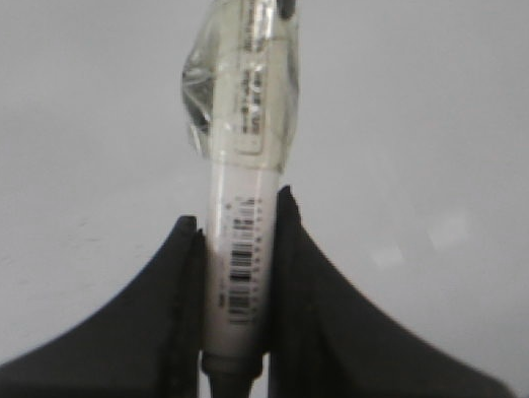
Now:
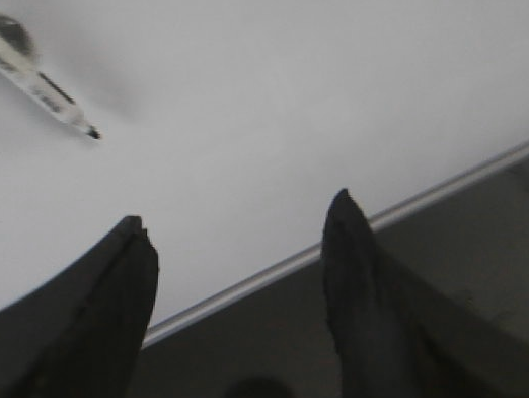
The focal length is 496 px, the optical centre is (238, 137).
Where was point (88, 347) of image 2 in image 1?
on the gripper
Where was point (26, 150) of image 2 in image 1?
hidden
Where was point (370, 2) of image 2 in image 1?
[524, 174]
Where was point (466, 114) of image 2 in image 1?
out of view
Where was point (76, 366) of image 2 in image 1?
on the gripper
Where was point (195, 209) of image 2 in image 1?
hidden
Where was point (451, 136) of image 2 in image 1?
out of view
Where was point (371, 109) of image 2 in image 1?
[522, 275]
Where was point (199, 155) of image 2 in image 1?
hidden
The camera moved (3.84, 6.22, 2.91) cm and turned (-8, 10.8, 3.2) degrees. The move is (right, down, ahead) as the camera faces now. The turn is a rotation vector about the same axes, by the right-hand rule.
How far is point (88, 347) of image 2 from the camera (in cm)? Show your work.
Same point in image 1: it moves with the camera, so can't triangulate
Depth by eye ≈ 7.8 cm
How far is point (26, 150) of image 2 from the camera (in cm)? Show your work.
Same point in image 1: hidden, so can't triangulate
Depth by eye ≈ 32.9 cm
